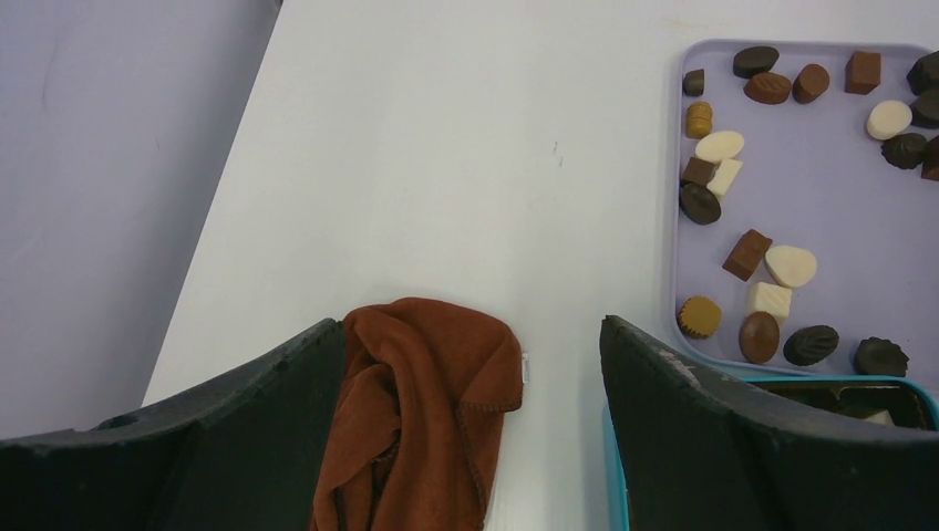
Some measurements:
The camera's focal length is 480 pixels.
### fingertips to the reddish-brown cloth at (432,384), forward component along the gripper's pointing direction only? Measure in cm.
7.1

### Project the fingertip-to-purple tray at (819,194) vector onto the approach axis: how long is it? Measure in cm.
20.6

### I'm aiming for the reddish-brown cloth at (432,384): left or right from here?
left

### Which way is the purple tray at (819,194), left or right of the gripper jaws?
right

